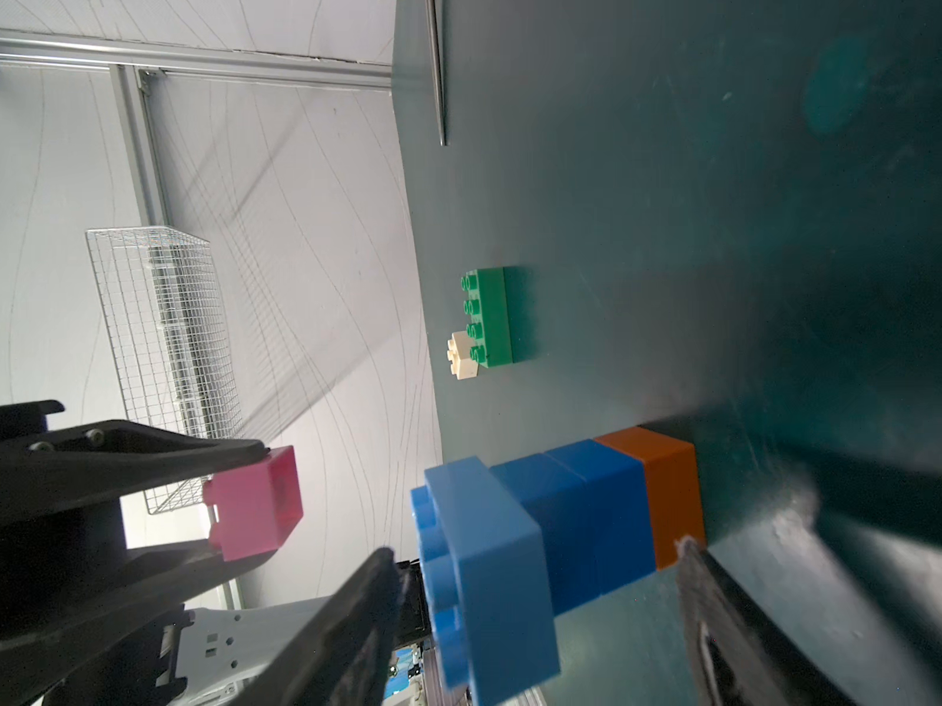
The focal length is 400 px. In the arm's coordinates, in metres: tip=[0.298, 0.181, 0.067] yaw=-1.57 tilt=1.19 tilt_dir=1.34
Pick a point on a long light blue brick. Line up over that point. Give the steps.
Long light blue brick: pixel (498, 585)
Spot straight below the gripper: (584, 555)
Offset right in the image ≈ 0.010 m, ignoring height (the point only appears left of the landing spot because of the viewpoint)
Offset up in the image ≈ 0.009 m, ignoring height (the point only appears below the landing spot because of the viewpoint)
Image right, in the arm's axes = (cos(yaw), sin(yaw)) = (cos(-1.57), sin(-1.57)) = (0.001, -1.000)
Image up, in the arm's axes = (-sin(yaw), cos(yaw)) = (1.000, 0.001)
Move = offset right · image right + offset up · image up = 0.010 · (0.001, -1.000) + 0.009 · (1.000, 0.001) = (0.009, -0.010) m
Target = tip + move = (0.298, 0.181) + (0.009, -0.010) = (0.307, 0.171) m
Distance to move = √(0.009² + (-0.010)²) = 0.013 m
Lined up to begin with (within 0.02 m)? 0.013 < 0.02, so yes
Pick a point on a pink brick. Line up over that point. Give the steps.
Pink brick: pixel (252, 505)
Spot straight below the gripper: (584, 555)
Offset right in the image ≈ -0.107 m
Offset up in the image ≈ -0.031 m, ignoring height (the point only appears above the landing spot because of the viewpoint)
Image right, in the arm's axes = (cos(yaw), sin(yaw)) = (cos(-1.57), sin(-1.57)) = (0.001, -1.000)
Image up, in the arm's axes = (-sin(yaw), cos(yaw)) = (1.000, 0.001)
Move = offset right · image right + offset up · image up = -0.107 · (0.001, -1.000) + (-0.031) · (1.000, 0.001) = (-0.031, 0.107) m
Target = tip + move = (0.298, 0.181) + (-0.031, 0.107) = (0.267, 0.288) m
Distance to move = √((-0.031)² + 0.107²) = 0.111 m
Lined up to begin with (within 0.02 m)? 0.111 ≥ 0.02, so no
